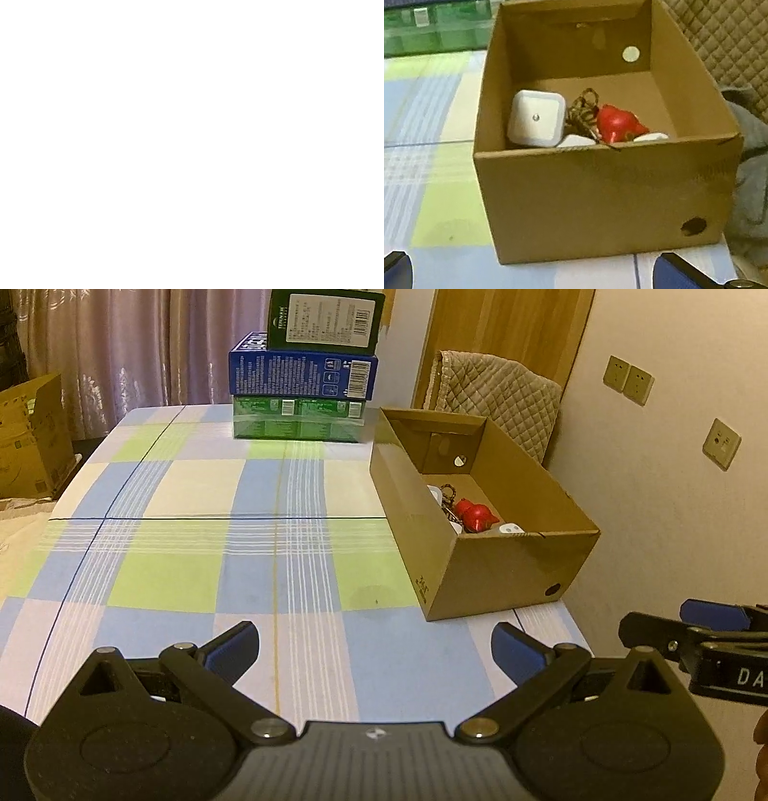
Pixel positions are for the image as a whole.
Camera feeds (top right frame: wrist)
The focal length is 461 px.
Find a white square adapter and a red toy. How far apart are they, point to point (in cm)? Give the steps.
White square adapter: at (536, 118), depth ≈ 53.2 cm
Red toy: at (619, 122), depth ≈ 51.0 cm
Gap in the image plane ≈ 9.3 cm
Depth gap = 53.2 − 51.0 = 2.2 cm
Distance = √(gap in the image plane² + depth gap²) = √(9.3² + 2.2²) = 9.6 cm
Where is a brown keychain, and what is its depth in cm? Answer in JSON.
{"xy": [585, 107], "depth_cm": 56.9}
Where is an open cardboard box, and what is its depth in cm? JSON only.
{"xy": [596, 198], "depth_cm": 36.5}
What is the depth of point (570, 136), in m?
0.53
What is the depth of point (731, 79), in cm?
92.6
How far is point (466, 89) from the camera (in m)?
0.68
